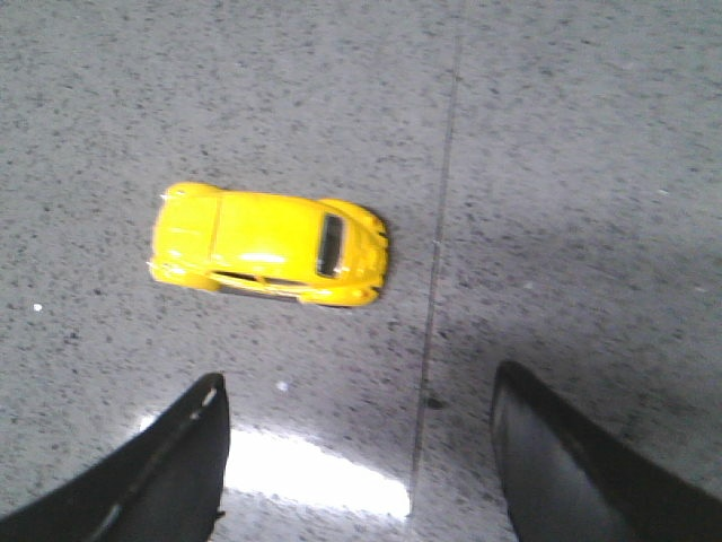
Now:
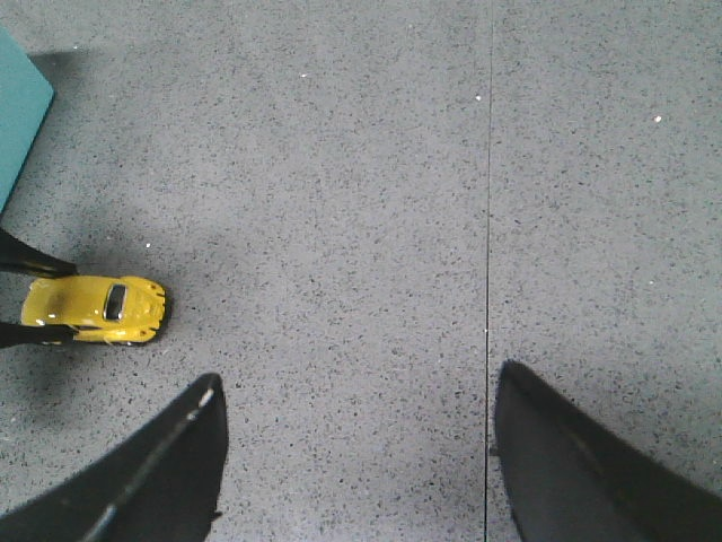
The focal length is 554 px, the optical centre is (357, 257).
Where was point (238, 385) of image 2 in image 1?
[97, 291]
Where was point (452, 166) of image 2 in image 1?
[416, 0]
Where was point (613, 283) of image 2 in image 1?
[613, 189]
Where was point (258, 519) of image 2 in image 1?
hidden
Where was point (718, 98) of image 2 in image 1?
out of view
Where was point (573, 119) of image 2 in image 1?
out of view
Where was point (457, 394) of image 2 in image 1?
[389, 324]
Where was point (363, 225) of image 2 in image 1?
[284, 78]
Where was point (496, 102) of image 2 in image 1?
out of view
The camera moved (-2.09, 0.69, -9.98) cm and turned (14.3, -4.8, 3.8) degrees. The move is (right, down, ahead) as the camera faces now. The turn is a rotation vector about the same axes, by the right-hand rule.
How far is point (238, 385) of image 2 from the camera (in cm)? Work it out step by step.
Same point in image 1: (97, 291)
Lens distortion: small
Without the rotation = (97, 291) rotated by (-14.3, 4.8, -3.8) degrees = (148, 447)
Shift in x = 148 − 238 = -90 px
Pixels from centre = 148 − 357 = -209 px
Depth = (focal length × move right − pixels from centre × move ahead) ÷ shift = (554 × (-2.09) − (-209) × (-9.98)) ÷ (-90) = (-1157.86 − 2085.82) ÷ (-90) = -3243.68 ÷ (-90) = 36.0 cm
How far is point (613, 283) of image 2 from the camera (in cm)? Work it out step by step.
Same point in image 1: (613, 189)
Lens distortion: small
Without the rotation = (613, 189) rotated by (-14.3, 4.8, -3.8) degrees = (670, 309)
Shift in x = 670 − 613 = 57 px
Pixels from centre = 670 − 357 = 313 px
Depth = (focal length × move right − pixels from centre × move ahead) ÷ shift = (554 × (-2.09) − 313 × (-9.98)) ÷ 57 = (-1157.86 − (-3123.74)) ÷ 57 = 1965.88 ÷ 57 = 34.5 cm
